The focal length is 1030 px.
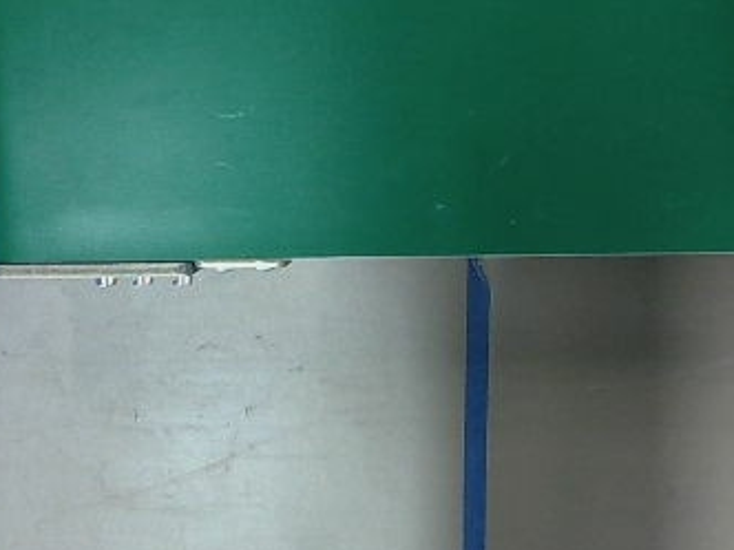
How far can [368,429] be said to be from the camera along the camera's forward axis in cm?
45.8

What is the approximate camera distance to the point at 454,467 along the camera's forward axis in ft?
1.504

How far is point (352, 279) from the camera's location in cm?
44.8

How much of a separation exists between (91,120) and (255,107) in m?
0.060

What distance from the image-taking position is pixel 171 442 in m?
0.463

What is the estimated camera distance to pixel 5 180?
1.244ft

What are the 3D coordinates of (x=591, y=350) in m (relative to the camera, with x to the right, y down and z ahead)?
(0.099, 0.033, 0.448)

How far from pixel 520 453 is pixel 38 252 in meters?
0.222

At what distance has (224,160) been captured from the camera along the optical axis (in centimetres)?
37.5

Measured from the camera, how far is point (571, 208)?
370mm

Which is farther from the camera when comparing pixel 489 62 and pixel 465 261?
pixel 465 261

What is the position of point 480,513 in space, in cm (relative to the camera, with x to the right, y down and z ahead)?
(5.1, 10.7, 46.1)

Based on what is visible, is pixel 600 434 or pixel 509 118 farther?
pixel 600 434

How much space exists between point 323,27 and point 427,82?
4.2 centimetres

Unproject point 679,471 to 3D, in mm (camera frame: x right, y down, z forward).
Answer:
(140, 88, 454)

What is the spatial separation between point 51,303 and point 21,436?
0.063 m

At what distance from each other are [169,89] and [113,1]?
3.6 centimetres

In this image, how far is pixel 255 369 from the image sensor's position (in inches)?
17.96

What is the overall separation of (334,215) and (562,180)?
8.4 centimetres

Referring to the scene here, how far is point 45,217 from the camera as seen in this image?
38.0cm
